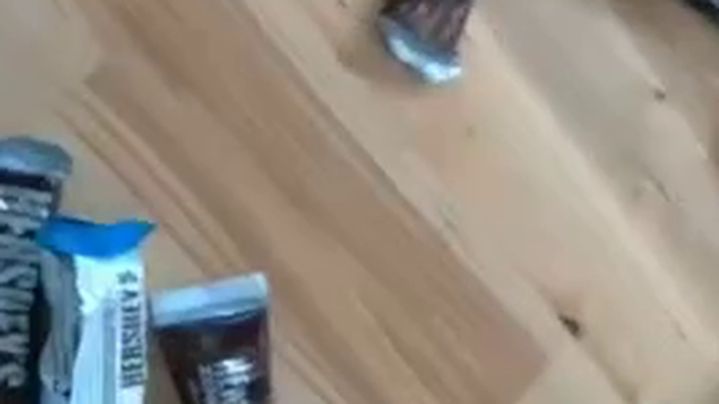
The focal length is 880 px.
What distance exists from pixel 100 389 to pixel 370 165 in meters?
0.10

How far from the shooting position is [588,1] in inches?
12.09

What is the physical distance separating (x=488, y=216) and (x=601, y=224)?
0.05 meters

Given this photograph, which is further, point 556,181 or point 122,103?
point 556,181

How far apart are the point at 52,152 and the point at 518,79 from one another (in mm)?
150

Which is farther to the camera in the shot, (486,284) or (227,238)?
(486,284)

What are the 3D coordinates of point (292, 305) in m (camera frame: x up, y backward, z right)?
(-0.032, -0.263, -0.020)

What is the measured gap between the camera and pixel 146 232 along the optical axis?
23.9 centimetres

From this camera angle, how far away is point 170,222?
0.25 m

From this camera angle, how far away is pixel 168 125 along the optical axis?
9.74 inches

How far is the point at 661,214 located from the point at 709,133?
1.50 inches

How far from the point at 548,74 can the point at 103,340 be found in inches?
6.68

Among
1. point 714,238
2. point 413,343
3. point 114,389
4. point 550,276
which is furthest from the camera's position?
point 714,238

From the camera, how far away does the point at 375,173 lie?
27.4cm

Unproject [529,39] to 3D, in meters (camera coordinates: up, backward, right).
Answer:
(0.053, -0.297, 0.057)

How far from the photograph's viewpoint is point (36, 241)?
0.22m

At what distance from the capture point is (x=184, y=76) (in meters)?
0.25

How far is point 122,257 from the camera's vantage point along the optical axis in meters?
0.23

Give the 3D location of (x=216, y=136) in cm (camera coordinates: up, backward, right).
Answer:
(1.8, -25.3, -4.0)

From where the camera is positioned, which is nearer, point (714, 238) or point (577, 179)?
point (577, 179)

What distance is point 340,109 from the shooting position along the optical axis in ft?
0.88

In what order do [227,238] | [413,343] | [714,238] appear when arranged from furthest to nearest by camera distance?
1. [714,238]
2. [413,343]
3. [227,238]

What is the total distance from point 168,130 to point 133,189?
0.063 feet
